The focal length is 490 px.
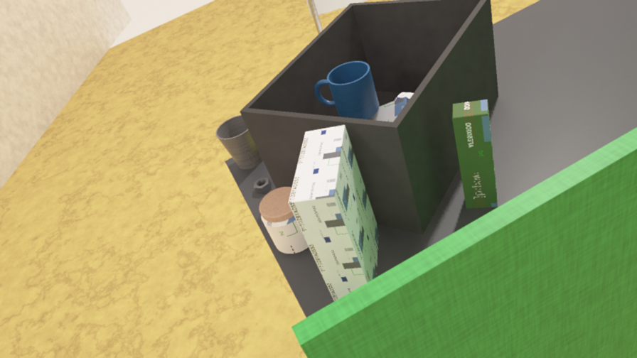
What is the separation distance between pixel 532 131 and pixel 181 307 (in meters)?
1.551

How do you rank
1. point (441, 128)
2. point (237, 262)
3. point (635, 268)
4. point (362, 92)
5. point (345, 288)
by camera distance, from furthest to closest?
point (237, 262), point (362, 92), point (441, 128), point (345, 288), point (635, 268)

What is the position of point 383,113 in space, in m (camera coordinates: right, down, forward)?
(0.119, -0.120, 0.901)

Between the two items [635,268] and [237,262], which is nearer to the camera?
[635,268]

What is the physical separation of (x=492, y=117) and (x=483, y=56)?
13.0 centimetres

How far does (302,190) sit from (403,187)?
0.198 m

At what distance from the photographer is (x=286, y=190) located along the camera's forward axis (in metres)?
0.846

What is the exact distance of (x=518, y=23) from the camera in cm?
123.0

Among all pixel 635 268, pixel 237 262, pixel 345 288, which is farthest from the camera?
pixel 237 262

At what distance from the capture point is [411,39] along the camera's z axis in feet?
3.386

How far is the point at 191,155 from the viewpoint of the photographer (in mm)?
2864

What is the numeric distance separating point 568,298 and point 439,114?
36.2cm

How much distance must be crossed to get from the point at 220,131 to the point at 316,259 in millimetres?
502

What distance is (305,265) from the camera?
835 mm

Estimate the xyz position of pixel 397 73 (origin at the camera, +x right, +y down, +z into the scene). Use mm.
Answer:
(178, -239, 1114)

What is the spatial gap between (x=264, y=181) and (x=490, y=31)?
528mm

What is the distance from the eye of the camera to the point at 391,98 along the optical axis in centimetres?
113.9

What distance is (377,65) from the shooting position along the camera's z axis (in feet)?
3.699

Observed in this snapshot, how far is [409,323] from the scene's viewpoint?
0.422 m

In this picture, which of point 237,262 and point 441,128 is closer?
point 441,128

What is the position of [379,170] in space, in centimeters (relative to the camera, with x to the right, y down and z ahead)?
(9.3, -1.3, 75.6)

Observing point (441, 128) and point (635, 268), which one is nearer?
point (635, 268)

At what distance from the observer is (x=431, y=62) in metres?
1.045
